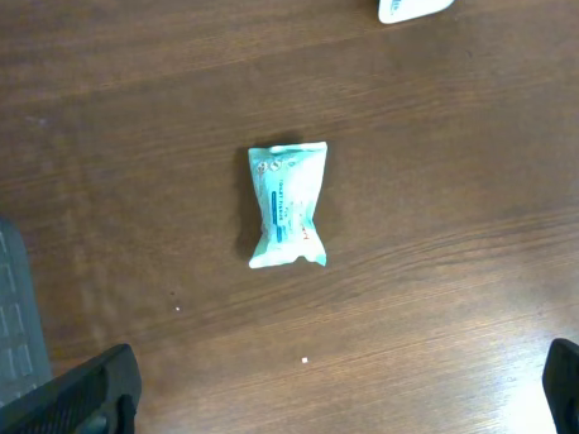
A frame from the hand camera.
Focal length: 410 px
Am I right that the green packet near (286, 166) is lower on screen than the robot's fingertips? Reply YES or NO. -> NO.
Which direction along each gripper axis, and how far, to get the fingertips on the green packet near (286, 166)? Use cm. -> Left: 5.7 cm, down: 5.6 cm, forward: 30.6 cm.
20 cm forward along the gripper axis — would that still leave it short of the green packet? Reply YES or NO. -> YES.
